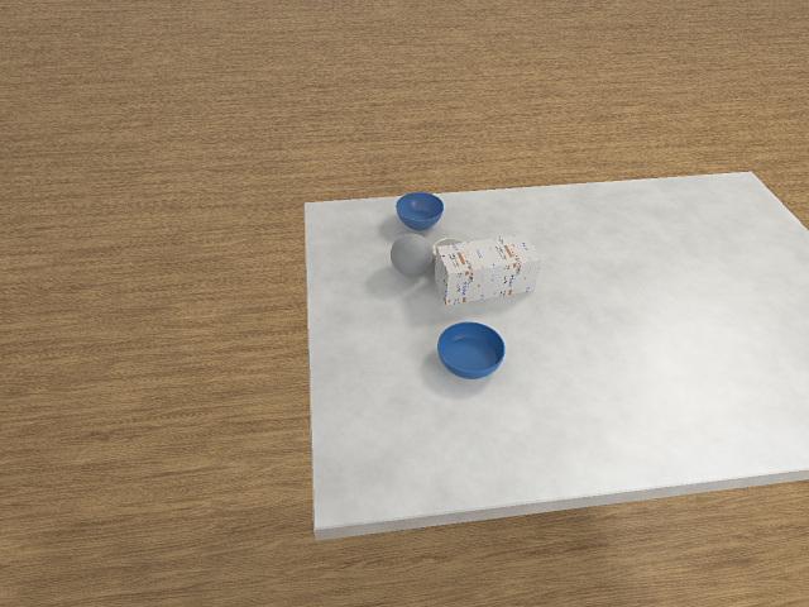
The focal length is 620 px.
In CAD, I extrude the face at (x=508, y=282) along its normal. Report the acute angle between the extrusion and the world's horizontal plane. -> 0 degrees
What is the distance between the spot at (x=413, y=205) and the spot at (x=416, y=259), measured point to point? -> 19.3 centimeters
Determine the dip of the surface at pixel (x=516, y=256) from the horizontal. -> 1 degree
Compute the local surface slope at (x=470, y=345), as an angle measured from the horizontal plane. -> 0 degrees
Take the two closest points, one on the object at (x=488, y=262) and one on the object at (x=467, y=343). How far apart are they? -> 6.3 centimeters
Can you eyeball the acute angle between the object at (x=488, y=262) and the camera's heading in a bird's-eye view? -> 76 degrees
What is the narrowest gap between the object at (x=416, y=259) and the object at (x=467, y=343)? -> 12.1 centimeters
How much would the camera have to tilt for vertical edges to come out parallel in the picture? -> 45 degrees
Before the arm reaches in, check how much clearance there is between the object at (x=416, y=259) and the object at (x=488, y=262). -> 0.7 centimeters
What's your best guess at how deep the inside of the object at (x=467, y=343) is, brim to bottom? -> 2.3 centimeters
